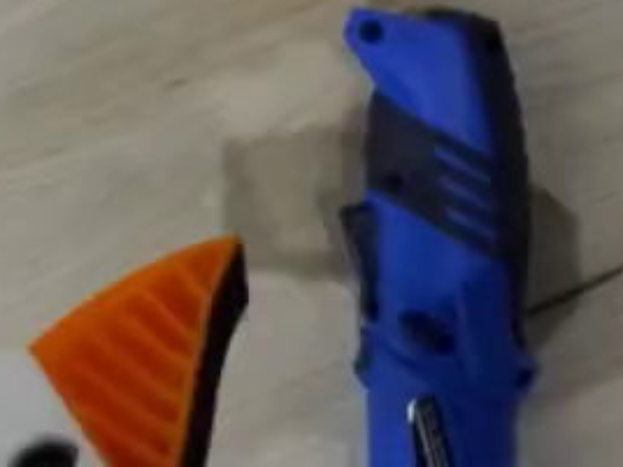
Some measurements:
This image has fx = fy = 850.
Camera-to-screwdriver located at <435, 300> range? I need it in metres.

around 0.214 metres

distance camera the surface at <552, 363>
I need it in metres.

around 0.279 metres

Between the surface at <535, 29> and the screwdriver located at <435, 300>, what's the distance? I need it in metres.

around 0.097 metres

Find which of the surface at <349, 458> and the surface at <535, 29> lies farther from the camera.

the surface at <349, 458>

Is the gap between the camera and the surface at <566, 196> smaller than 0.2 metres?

no

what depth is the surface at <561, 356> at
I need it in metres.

around 0.278 metres

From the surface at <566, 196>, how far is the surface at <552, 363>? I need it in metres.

around 0.058 metres

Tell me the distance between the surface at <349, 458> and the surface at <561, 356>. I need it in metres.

around 0.081 metres

